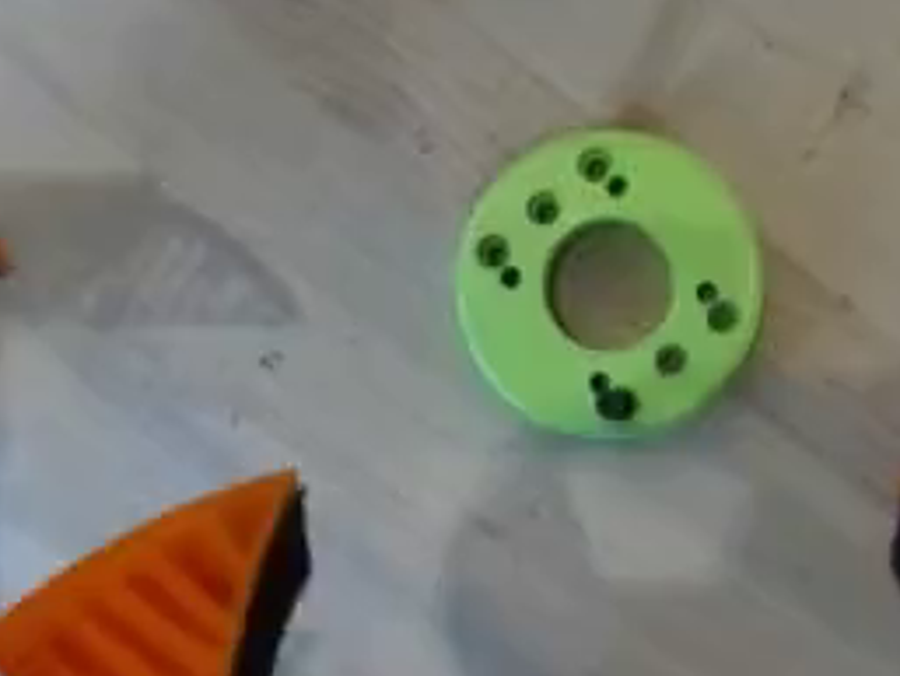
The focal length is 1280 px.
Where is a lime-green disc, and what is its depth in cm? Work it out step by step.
Location: (604, 176)
Endpoints: (609, 131), (609, 436)
Size in pixels = 436 - 131 = 305 px
Real size ≈ 8.8 cm
Distance = focal length × real size / size in pixels = 1280 × 8.8 / 305 = 36.9 cm
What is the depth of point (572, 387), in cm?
37.4
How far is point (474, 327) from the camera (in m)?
0.375
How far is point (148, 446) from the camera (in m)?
0.403
